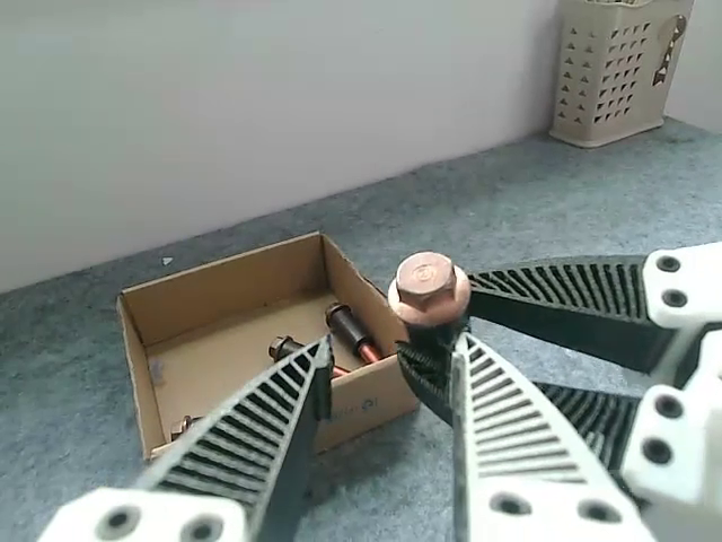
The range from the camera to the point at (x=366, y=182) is 0.570 meters.
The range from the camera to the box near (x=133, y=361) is 0.307 meters.
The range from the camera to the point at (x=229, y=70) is 0.440 meters.
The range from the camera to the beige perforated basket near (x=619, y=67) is 0.565 meters.
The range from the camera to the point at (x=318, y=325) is 0.382 meters.
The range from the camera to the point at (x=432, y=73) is 0.538 meters.
